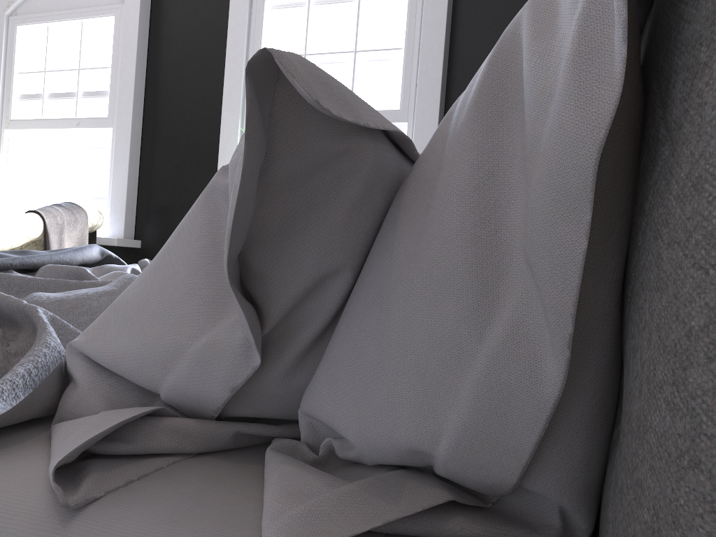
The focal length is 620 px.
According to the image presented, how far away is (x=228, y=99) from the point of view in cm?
507

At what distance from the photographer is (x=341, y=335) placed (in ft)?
1.99

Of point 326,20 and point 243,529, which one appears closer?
point 243,529

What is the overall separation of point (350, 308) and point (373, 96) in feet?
14.1

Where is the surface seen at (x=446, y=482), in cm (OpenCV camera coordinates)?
(8, 18, 55)

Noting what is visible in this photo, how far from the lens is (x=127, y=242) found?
541 cm

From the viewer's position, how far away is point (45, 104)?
5.91 m

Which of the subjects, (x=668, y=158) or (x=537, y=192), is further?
(x=537, y=192)

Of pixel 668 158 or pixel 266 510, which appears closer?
pixel 668 158

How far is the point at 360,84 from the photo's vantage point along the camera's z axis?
4703mm

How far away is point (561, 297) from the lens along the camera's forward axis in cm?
42

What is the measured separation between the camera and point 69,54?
580cm

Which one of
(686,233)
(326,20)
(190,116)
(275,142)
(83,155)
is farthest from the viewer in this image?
(83,155)

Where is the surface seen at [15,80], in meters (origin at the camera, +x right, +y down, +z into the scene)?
(-3.35, -1.95, 6.05)

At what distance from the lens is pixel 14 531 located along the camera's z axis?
51cm

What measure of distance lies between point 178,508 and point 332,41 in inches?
186

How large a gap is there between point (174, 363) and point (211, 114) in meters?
4.99

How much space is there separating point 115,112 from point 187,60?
81cm

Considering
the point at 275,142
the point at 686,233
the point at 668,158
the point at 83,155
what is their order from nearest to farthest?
the point at 686,233
the point at 668,158
the point at 275,142
the point at 83,155

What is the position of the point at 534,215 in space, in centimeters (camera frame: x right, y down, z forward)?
(12, -5, 44)

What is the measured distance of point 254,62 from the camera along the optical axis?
0.46 meters

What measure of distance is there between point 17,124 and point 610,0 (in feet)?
22.1

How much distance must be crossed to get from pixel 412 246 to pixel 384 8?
4.55m
